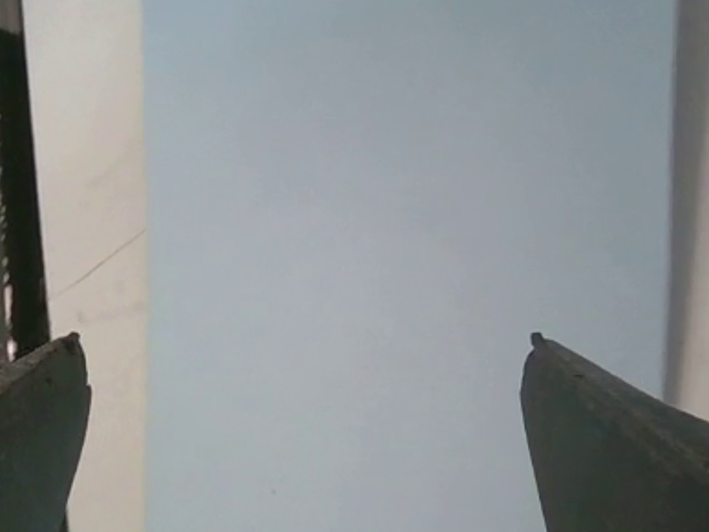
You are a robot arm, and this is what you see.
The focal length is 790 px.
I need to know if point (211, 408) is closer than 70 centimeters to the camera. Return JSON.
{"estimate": true}

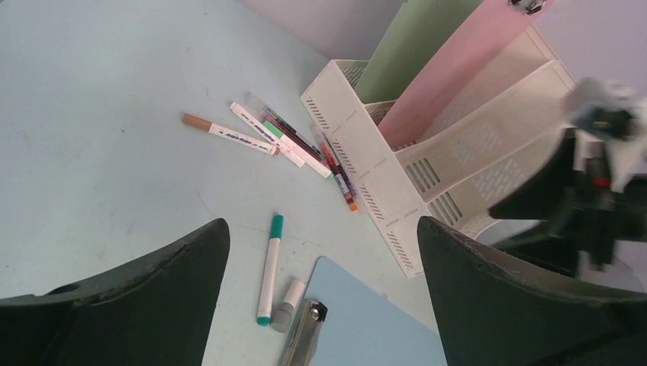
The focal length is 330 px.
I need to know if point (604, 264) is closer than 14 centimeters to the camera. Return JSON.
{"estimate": false}

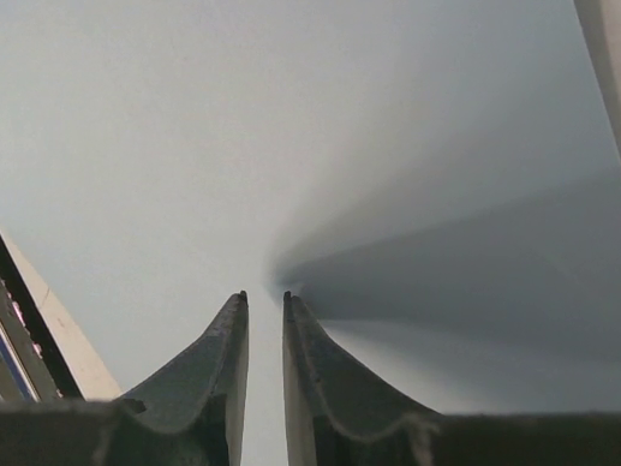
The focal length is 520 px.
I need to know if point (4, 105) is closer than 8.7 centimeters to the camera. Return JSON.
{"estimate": false}

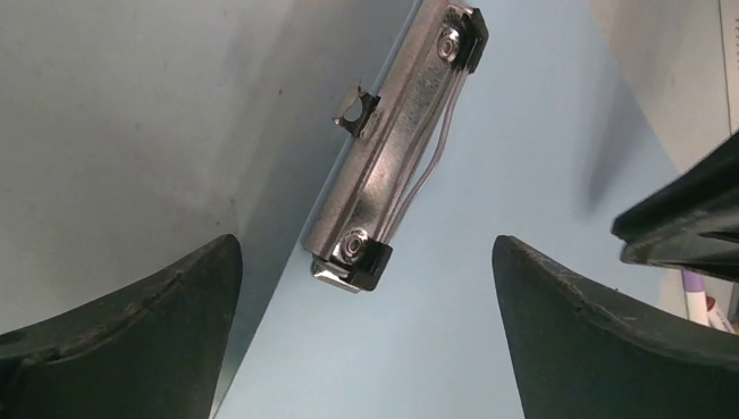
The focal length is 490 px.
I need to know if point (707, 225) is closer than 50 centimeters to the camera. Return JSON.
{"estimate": true}

